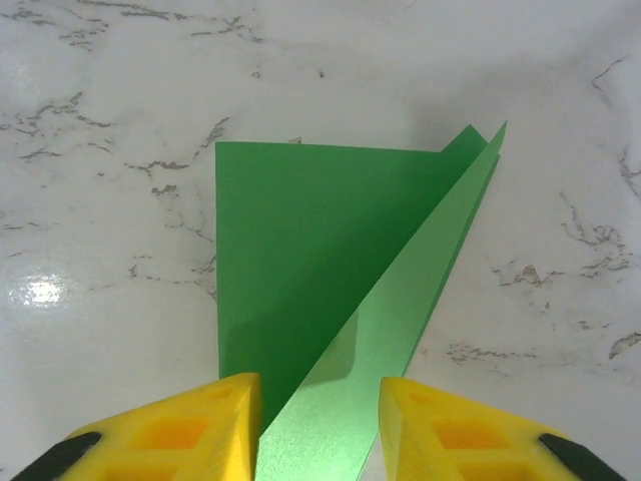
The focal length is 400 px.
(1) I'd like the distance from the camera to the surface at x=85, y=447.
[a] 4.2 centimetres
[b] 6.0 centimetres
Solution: [b]
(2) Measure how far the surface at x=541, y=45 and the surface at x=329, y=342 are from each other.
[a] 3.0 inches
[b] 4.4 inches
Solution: [b]
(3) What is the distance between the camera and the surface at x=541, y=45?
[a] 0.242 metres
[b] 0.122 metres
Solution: [b]
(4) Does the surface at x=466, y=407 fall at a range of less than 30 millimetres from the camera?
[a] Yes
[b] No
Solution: [b]
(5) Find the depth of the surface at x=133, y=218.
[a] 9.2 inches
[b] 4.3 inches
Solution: [b]
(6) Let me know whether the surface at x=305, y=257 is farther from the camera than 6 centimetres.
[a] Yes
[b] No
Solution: [a]
